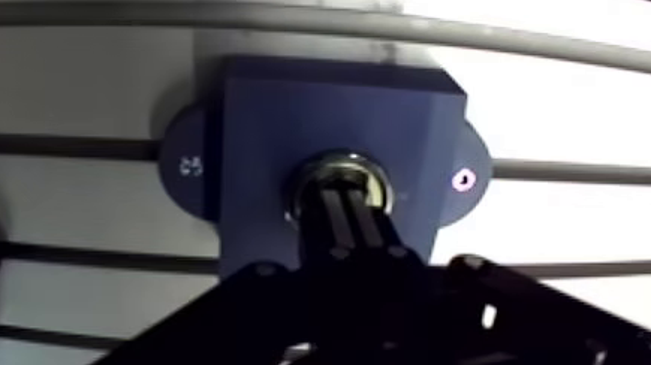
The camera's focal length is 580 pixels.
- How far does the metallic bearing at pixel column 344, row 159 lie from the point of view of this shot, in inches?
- The camera is 6.9 in from the metallic bearing at pixel column 344, row 159.
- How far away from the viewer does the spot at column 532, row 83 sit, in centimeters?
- I'd estimate 19.9 cm.
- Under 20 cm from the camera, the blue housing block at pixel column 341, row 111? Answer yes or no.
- Yes
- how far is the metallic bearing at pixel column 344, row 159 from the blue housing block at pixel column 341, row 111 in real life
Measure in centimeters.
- I'd say 1.5 cm.
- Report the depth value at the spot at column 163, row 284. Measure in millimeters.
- The camera is 226 mm from the spot at column 163, row 284.
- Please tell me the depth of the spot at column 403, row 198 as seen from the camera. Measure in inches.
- Roughly 7.3 in.
